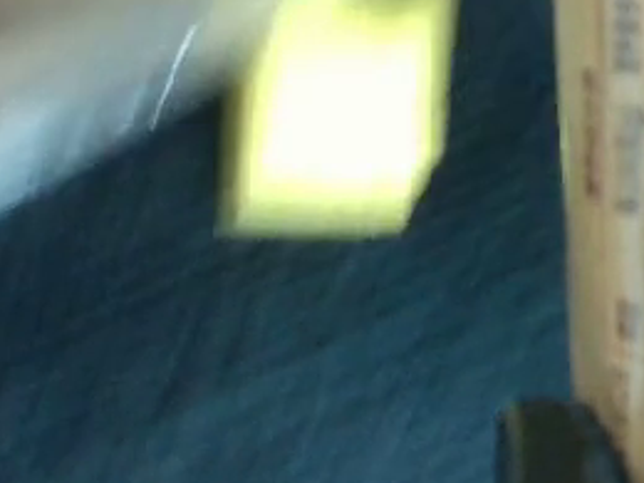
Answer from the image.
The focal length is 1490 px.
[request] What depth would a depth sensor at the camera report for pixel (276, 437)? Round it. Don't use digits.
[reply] Thirty-five centimetres
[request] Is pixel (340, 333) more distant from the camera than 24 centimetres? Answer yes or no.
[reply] Yes
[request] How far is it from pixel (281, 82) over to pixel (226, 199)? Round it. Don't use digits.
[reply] Three centimetres
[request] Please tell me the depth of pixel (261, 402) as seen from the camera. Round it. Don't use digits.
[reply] Thirty-five centimetres
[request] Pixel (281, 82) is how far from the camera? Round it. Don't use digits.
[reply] Thirty-five centimetres
